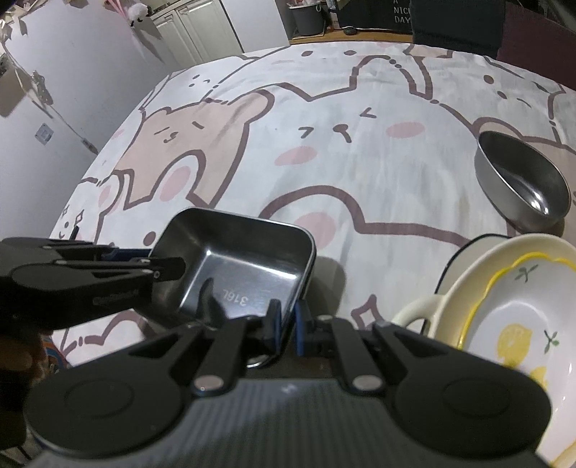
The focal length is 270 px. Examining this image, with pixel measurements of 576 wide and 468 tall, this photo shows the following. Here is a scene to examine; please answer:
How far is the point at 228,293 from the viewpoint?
0.221m

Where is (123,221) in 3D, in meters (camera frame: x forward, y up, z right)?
(0.349, 0.040, -0.250)

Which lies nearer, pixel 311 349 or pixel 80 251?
pixel 311 349

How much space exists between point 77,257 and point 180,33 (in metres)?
2.834

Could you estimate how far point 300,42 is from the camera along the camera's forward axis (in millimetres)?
1719

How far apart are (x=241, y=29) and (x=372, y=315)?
2.469m

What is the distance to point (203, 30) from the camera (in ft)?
5.858

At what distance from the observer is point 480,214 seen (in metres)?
0.217

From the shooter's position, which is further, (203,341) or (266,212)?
(266,212)

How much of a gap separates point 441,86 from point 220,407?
0.459 meters

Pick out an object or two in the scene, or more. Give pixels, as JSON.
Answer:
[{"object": "round steel bowl", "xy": [521, 179]}]

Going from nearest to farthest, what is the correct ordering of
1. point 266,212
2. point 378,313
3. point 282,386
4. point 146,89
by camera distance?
point 282,386 → point 378,313 → point 266,212 → point 146,89

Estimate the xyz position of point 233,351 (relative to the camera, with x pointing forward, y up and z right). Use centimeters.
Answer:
(7.1, -3.0, -1.6)

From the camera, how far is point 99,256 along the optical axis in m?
0.170

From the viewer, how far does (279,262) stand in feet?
0.718

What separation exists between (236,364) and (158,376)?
0.84 inches

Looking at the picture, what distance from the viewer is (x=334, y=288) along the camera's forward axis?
0.749 feet

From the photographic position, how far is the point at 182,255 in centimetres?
22.7
